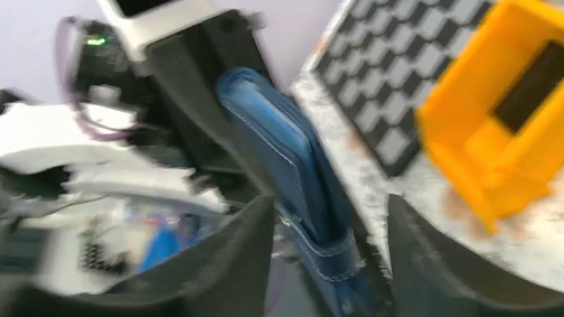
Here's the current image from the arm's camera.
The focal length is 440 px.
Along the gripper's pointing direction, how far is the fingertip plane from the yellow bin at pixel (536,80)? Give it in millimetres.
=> 238 mm.
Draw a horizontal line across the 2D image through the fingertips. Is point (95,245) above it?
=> No.
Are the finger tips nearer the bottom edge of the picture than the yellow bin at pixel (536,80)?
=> Yes.
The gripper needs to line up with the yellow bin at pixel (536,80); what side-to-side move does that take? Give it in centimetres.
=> 20 cm to the right.
